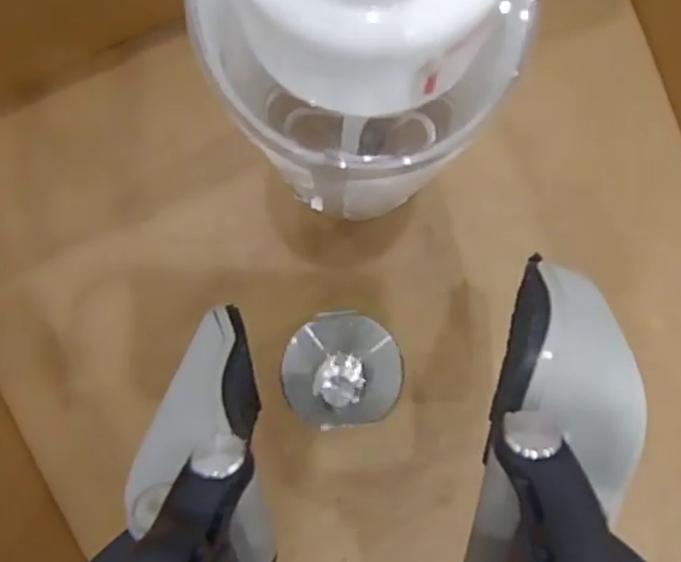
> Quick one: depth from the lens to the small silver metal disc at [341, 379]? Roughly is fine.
~6 in
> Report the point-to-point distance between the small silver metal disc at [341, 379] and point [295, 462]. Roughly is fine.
~1 in
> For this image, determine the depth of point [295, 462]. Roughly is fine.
~6 in
